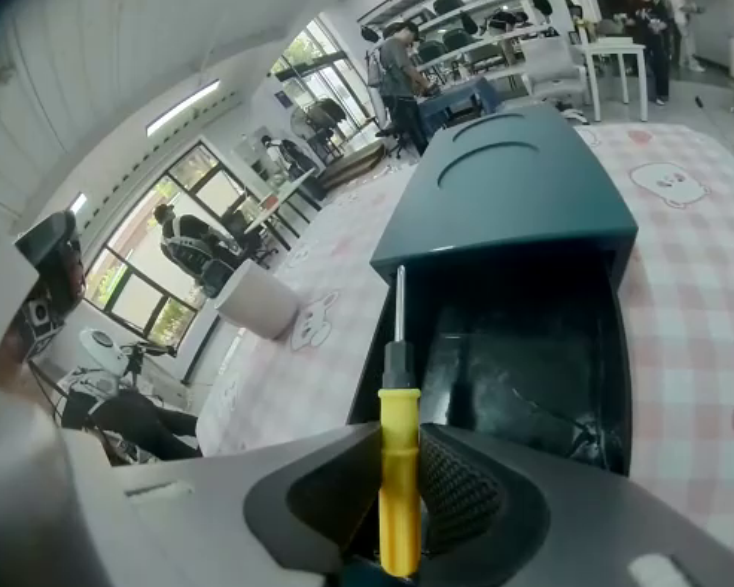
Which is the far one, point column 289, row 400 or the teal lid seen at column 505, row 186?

point column 289, row 400

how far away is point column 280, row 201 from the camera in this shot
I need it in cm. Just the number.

187.0

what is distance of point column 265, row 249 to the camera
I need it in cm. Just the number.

430.8

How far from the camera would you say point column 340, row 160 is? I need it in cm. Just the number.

469.1

